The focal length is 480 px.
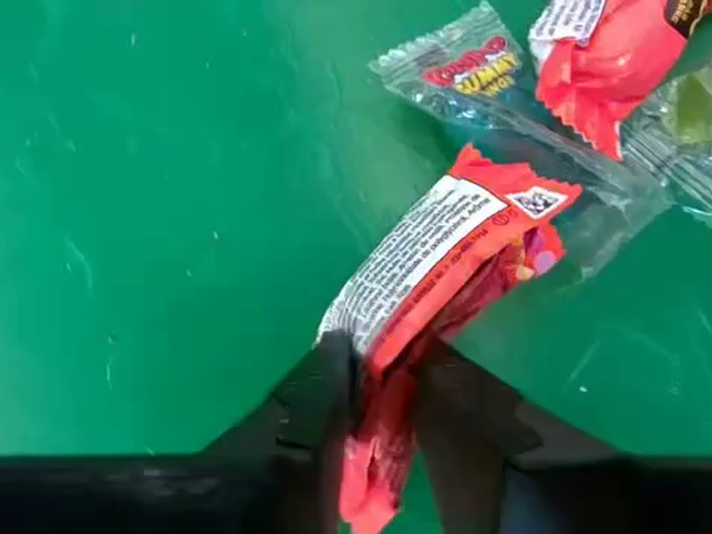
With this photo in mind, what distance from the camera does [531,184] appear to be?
0.318 ft

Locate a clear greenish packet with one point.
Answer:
(462, 74)

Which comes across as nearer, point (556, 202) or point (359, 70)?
point (556, 202)

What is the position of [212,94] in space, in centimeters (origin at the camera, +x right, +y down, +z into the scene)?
(-3.4, -4.1, 11.4)

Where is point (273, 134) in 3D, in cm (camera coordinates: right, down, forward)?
(-2.0, -3.2, 11.4)

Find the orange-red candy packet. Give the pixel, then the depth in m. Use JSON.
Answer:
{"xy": [454, 267], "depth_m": 0.091}

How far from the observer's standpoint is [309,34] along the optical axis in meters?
0.116

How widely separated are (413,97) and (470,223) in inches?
1.30

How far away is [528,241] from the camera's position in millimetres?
96

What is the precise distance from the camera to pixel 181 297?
0.111 meters

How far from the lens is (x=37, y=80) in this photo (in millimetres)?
112

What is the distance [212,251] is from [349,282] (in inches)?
1.32

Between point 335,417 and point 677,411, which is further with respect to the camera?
point 677,411

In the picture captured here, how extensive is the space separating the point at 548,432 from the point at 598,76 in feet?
0.235

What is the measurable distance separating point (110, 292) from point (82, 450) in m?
0.037

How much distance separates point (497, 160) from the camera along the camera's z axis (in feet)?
0.339

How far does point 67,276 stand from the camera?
110 millimetres

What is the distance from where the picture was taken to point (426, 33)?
0.117 meters

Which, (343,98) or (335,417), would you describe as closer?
(335,417)
